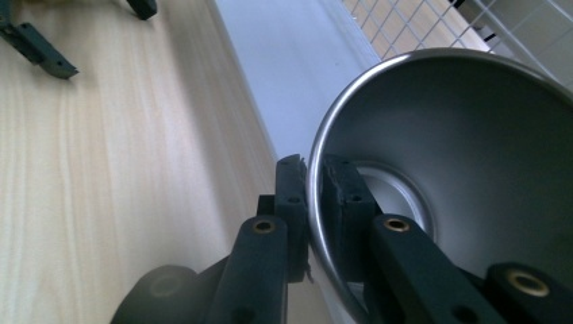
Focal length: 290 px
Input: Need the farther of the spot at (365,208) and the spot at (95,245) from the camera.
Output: the spot at (95,245)
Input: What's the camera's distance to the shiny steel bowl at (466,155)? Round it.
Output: 0.15m
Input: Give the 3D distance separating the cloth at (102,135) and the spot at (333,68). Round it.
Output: not in the image
